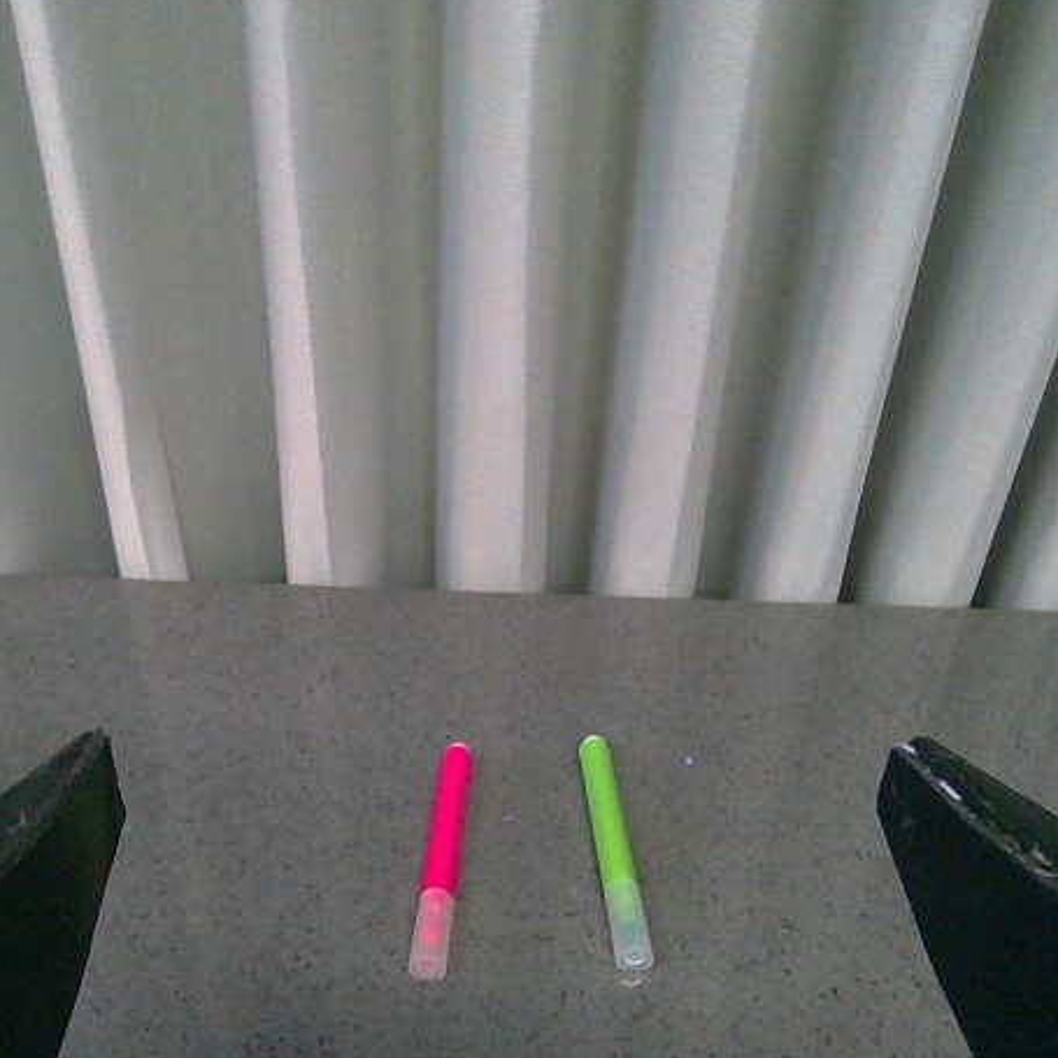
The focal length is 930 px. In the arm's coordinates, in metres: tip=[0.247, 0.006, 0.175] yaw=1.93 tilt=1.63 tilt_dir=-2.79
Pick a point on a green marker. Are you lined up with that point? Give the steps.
Green marker: at (619, 870)
Spot straight below the gripper: below the image
Offset right in the image ≈ 0.079 m
Offset up in the image ≈ 0.228 m
Image right, in the arm's axes = (cos(yaw), sin(yaw)) = (cos(1.93), sin(1.93)) = (-0.352, 0.936)
Image up, in the arm's axes = (-sin(yaw), cos(yaw)) = (-0.936, -0.352)
Move = offset right × image right + offset up × image up = 0.079 × (-0.352, 0.936) + 0.228 × (-0.936, -0.352) = (-0.241, -0.006) m
Goal = tip + move = (0.247, 0.006) + (-0.241, -0.006) = (0.006, 0.000) m
Length of the move = √((-0.241)² + (-0.006)²) = 0.241 m
Lined up (within 0.02 m)? 0.241 ≥ 0.02, so no
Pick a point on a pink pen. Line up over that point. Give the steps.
Pink pen: at (447, 824)
Spot straight below the gripper: below the image
Offset right in the image ≈ 0.003 m
Offset up in the image ≈ 0.255 m
Image right, in the arm's axes = (cos(yaw), sin(yaw)) = (cos(1.93), sin(1.93)) = (-0.352, 0.936)
Image up, in the arm's axes = (-sin(yaw), cos(yaw)) = (-0.936, -0.352)
Move = offset right × image right + offset up × image up = 0.003 × (-0.352, 0.936) + 0.255 × (-0.936, -0.352) = (-0.240, -0.087) m
Goal = tip + move = (0.247, 0.006) + (-0.240, -0.087) = (0.007, -0.081) m
Length of the move = √((-0.240)² + (-0.087)²) = 0.255 m
Lined up before moving (within 0.02 m)? 0.255 ≥ 0.02, so no
